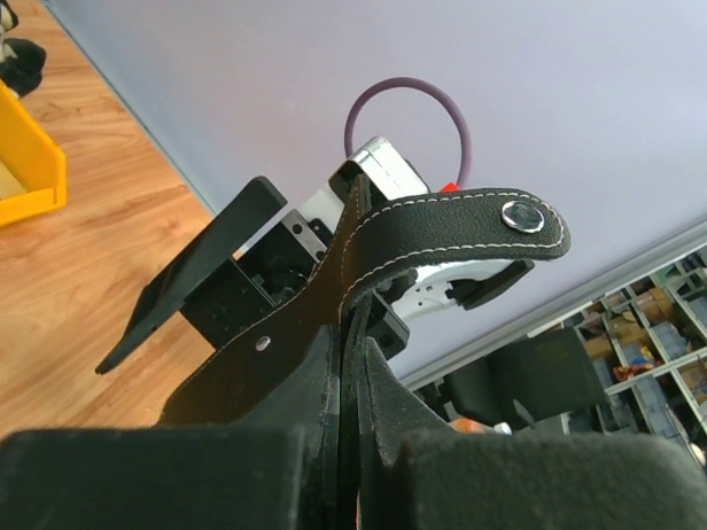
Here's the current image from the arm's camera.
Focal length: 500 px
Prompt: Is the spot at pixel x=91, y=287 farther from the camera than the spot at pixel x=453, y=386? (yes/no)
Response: no

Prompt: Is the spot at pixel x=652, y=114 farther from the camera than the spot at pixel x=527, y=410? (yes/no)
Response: no

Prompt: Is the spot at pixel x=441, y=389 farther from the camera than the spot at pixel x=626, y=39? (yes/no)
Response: yes

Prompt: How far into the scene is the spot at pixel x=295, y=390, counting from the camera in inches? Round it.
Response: 4 inches

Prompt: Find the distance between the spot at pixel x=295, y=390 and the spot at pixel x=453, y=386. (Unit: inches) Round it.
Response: 100 inches

